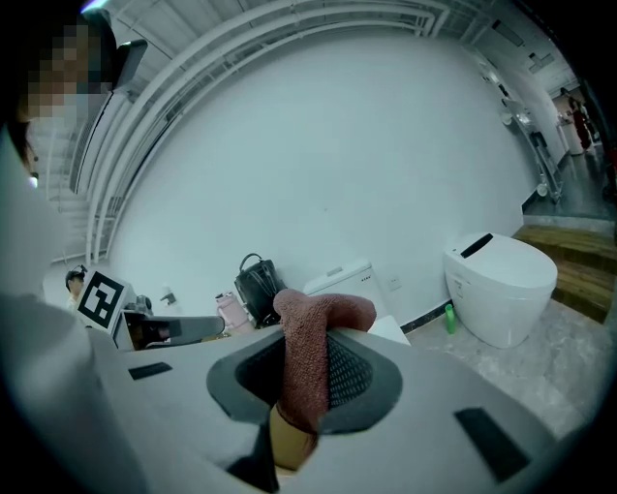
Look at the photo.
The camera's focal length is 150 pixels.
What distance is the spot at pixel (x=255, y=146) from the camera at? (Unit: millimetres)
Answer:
Close to 849 mm.
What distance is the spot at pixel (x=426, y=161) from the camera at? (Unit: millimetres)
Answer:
Close to 698 mm.
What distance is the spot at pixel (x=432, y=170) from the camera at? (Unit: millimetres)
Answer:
Close to 700 mm.
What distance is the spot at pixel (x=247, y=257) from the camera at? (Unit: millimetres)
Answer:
Close to 742 mm.
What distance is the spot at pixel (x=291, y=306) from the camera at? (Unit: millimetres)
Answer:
Close to 99 mm.
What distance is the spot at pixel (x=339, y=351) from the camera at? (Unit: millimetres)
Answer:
Close to 74 mm.
